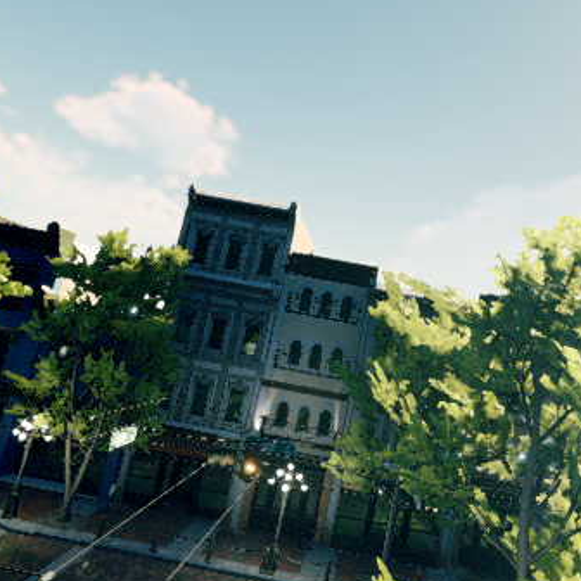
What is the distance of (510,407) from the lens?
24.7m

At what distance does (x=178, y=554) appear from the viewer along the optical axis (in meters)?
21.6

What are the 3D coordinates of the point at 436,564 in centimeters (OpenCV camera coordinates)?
(624, 1140, 2352)

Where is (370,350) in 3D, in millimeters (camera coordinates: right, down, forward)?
(3826, 2704, 25557)

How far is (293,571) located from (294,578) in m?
0.64

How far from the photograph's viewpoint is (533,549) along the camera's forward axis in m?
8.29

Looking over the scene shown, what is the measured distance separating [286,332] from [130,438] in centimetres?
1013

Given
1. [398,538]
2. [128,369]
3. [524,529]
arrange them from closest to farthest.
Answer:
[524,529] → [398,538] → [128,369]

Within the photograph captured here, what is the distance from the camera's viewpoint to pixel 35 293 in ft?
88.5

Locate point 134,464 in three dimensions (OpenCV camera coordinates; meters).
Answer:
(-6.66, 7.56, 26.50)

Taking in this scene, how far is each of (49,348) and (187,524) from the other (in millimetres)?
10169

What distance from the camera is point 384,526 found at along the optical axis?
24685mm

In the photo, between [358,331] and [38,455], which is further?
[38,455]

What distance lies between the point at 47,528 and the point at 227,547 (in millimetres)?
6594

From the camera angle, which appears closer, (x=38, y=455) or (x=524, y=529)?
(x=524, y=529)

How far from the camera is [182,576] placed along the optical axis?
20207 mm

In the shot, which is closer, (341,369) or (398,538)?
(341,369)

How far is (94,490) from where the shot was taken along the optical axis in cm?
2641

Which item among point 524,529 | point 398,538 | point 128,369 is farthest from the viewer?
point 128,369

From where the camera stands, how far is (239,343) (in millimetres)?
26891

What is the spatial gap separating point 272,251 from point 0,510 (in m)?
14.5

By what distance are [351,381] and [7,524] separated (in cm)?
1320

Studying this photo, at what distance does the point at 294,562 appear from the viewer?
880 inches
